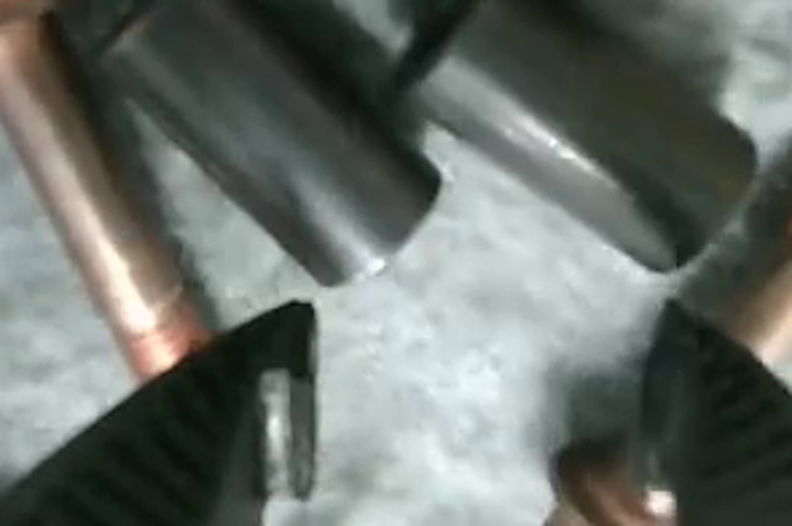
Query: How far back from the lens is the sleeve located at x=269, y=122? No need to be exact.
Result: 12 centimeters
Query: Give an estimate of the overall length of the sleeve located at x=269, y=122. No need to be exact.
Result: 3 centimeters
